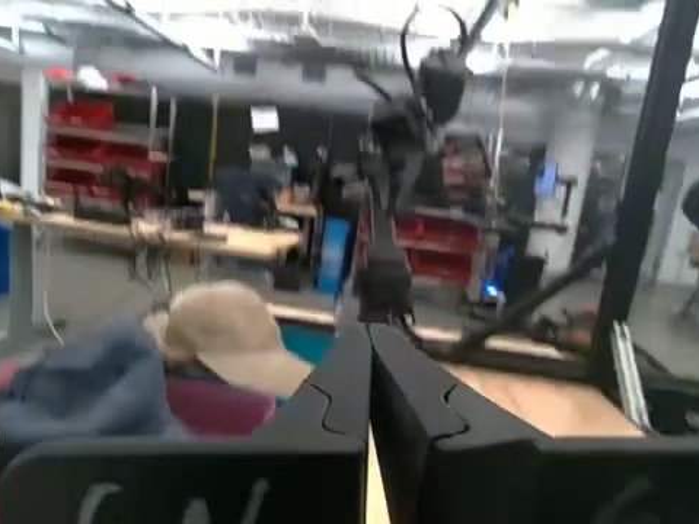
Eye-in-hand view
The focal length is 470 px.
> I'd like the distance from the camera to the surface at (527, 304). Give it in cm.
75.8
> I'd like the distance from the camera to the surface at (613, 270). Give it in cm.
73.7
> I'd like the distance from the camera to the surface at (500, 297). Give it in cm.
473.1
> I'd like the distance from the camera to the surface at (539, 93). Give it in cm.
442.5
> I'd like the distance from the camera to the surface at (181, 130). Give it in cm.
523.3
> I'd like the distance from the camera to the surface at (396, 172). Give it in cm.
55.2
